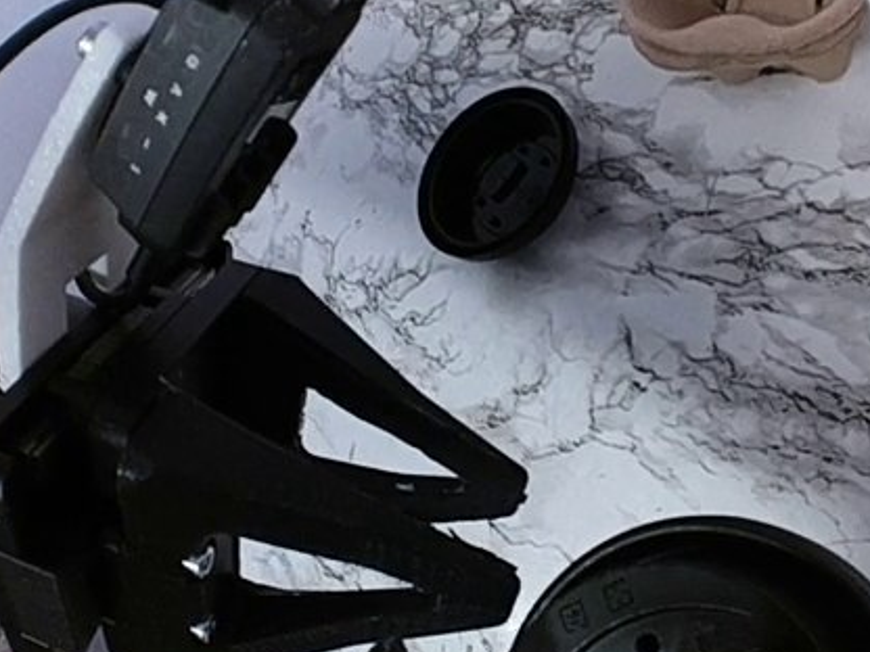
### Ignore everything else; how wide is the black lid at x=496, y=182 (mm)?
89 millimeters

